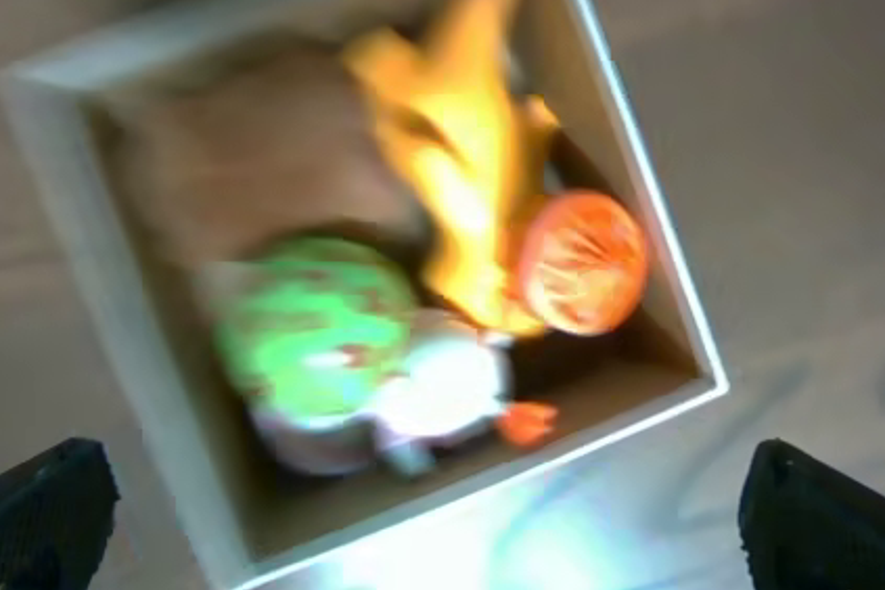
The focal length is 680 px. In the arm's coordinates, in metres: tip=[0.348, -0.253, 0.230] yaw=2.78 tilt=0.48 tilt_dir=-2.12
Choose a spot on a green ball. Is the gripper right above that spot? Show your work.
Green ball: pixel (314, 331)
Where the gripper would land: (373, 341)
Gap right in the picture ≈ -0.019 m
Gap up in the picture ≈ 0.003 m
Picture right, in the arm's axes = (cos(yaw), sin(yaw)) = (cos(2.78), sin(2.78)) = (-0.935, 0.354)
Picture up, in the arm's axes = (-sin(yaw), cos(yaw)) = (-0.354, -0.935)
Move = gap right · picture right + gap up · picture up = -0.019 · (-0.935, 0.354) + 0.003 · (-0.354, -0.935) = (0.017, -0.010) m
Goal = tip + move = (0.348, -0.253) + (0.017, -0.010) = (0.365, -0.263) m
Length of the move = √(0.017² + (-0.010)²) = 0.01972 m
Lined up (within 0.02 m)? 0.01972 < 0.02, so yes
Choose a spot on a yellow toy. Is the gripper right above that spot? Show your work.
Yellow toy: pixel (463, 143)
Where the gripper would land: (373, 341)
Gap right in the picture ≈ 0.035 m
Gap up in the picture ≈ 0.073 m
Picture right, in the arm's axes = (cos(yaw), sin(yaw)) = (cos(2.78), sin(2.78)) = (-0.935, 0.354)
Picture up, in the arm's axes = (-sin(yaw), cos(yaw)) = (-0.354, -0.935)
Move = gap right · picture right + gap up · picture up = 0.035 · (-0.935, 0.354) + 0.073 · (-0.354, -0.935) = (-0.059, -0.056) m
Goal = tip + move = (0.348, -0.253) + (-0.059, -0.056) = (0.289, -0.309) m
Length of the move = √((-0.059)² + (-0.056)²) = 0.081 m
Lined up (within 0.02 m)? 0.081 ≥ 0.02, so no
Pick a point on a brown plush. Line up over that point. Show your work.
Brown plush: pixel (254, 162)
Where the gripper would land: (373, 341)
Gap right in the picture ≈ -0.043 m
Gap up in the picture ≈ 0.063 m
Picture right, in the arm's axes = (cos(yaw), sin(yaw)) = (cos(2.78), sin(2.78)) = (-0.935, 0.354)
Picture up, in the arm's axes = (-sin(yaw), cos(yaw)) = (-0.354, -0.935)
Move = gap right · picture right + gap up · picture up = -0.043 · (-0.935, 0.354) + 0.063 · (-0.354, -0.935) = (0.018, -0.074) m
Goal = tip + move = (0.348, -0.253) + (0.018, -0.074) = (0.366, -0.327) m
Length of the move = √(0.018² + (-0.074)²) = 0.076 m
Lined up before the move (within 0.02 m)? 0.076 ≥ 0.02, so no
